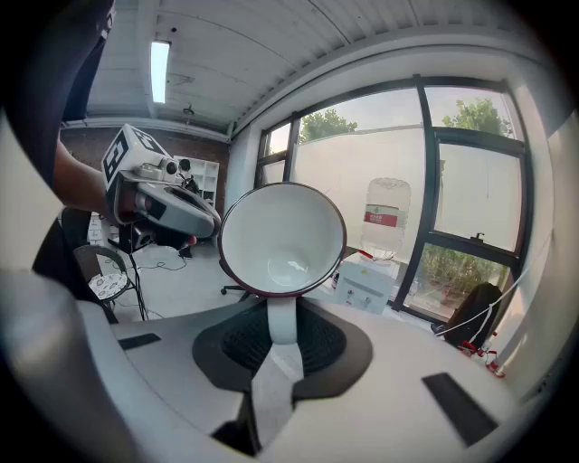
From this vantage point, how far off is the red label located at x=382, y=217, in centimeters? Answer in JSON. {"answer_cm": 62.9}
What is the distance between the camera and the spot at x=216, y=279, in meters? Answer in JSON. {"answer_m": 1.687}
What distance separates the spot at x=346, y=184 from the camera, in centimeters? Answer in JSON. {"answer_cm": 139.5}
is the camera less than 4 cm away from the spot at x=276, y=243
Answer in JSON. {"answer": false}
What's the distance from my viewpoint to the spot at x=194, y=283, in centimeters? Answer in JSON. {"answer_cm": 149.3}
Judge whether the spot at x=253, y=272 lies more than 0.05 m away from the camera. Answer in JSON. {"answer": true}
